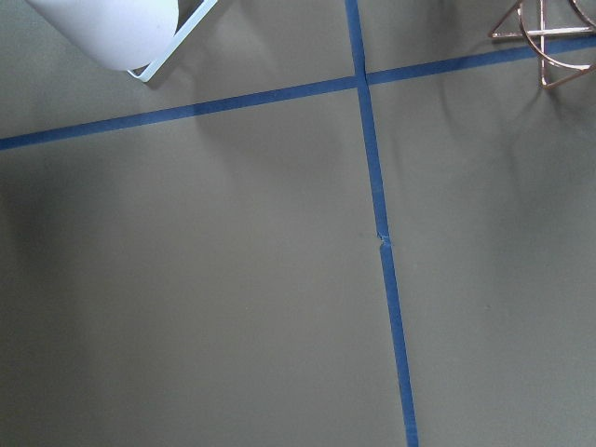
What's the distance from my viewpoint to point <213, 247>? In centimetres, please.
37.8
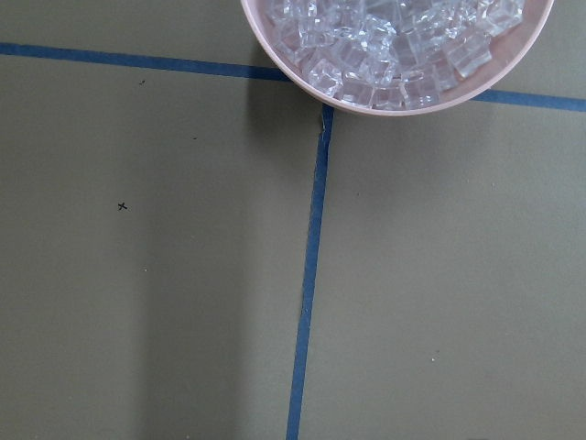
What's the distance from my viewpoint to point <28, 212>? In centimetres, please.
36.7
